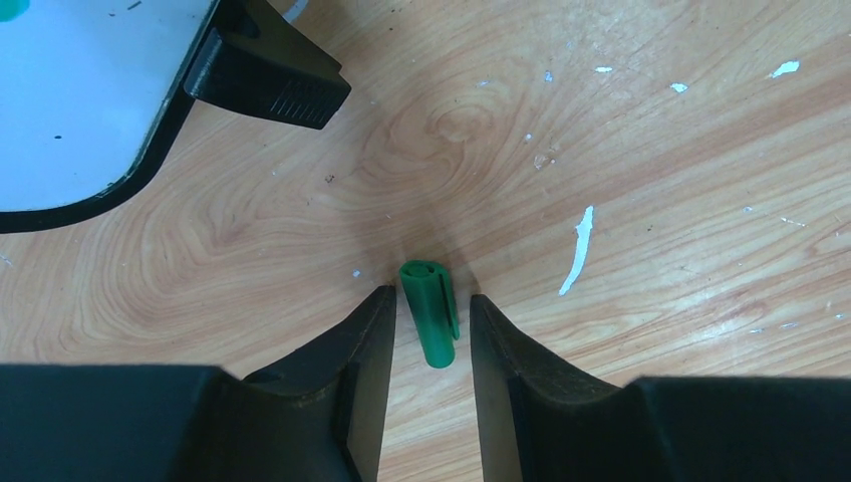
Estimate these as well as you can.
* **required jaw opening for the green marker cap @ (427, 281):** 1.5 centimeters
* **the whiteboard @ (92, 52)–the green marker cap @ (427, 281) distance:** 9.6 centimeters
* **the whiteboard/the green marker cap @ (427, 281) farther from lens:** The green marker cap
